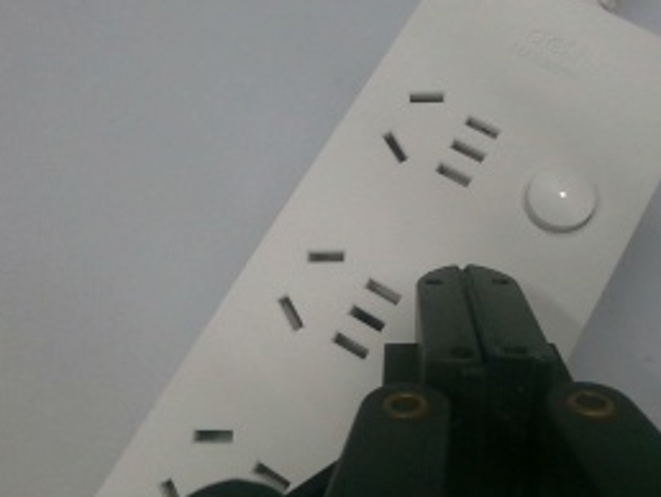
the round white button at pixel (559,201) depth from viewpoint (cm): 11.4
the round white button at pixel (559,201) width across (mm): 14
